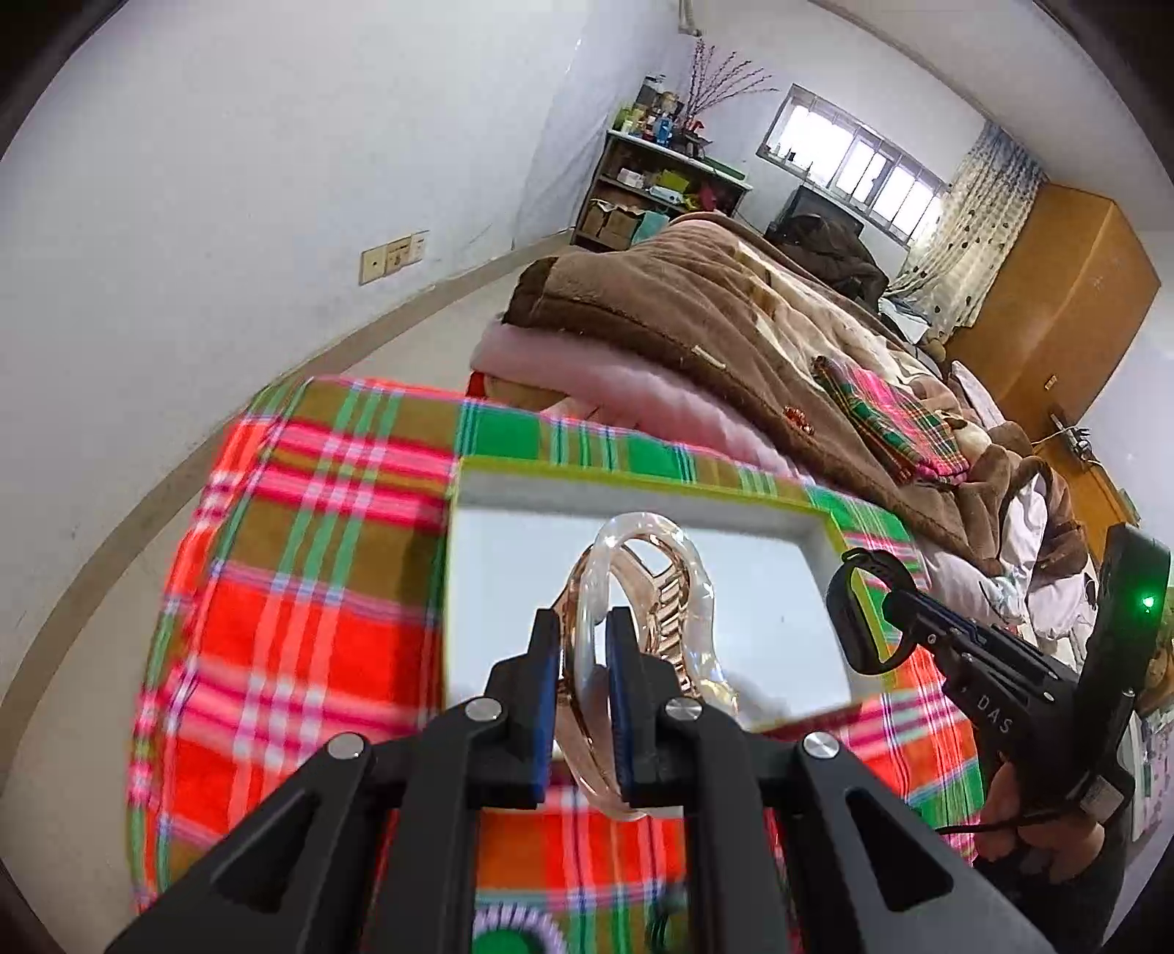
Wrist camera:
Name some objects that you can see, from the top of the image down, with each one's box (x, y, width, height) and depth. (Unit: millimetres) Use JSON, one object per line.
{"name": "wooden cabinet", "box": [573, 130, 180, 120], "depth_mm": 1730}
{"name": "brown blanket", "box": [504, 214, 515, 361], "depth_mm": 499}
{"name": "red plaid cloth", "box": [812, 357, 157, 127], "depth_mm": 597}
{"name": "red plaid cloth", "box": [128, 379, 854, 575], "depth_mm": 182}
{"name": "white box", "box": [444, 457, 439, 274], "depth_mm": 255}

